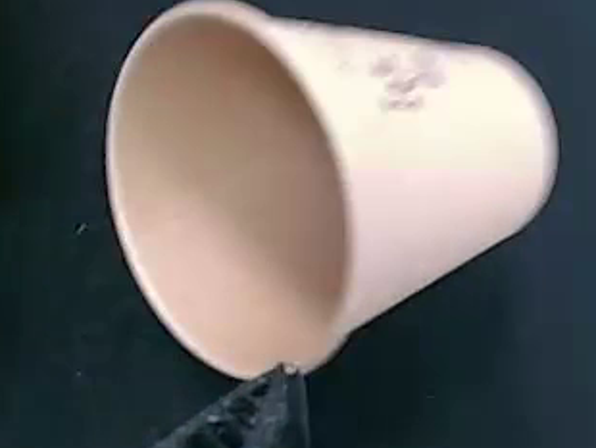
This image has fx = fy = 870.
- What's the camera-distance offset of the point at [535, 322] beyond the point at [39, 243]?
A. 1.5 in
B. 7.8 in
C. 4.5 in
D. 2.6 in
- D.
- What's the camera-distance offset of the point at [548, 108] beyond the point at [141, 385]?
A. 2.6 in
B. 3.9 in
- B.
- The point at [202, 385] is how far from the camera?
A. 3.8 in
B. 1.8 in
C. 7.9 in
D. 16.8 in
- C.
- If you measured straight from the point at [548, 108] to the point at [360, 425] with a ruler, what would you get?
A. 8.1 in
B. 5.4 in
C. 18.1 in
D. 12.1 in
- B.
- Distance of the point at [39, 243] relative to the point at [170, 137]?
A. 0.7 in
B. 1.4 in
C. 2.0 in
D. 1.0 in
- B.
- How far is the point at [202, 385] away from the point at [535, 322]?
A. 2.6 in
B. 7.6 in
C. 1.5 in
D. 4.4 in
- D.
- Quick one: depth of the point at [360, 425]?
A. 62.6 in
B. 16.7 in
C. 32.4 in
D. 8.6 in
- D.
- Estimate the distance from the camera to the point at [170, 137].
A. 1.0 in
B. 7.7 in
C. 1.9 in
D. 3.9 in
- B.
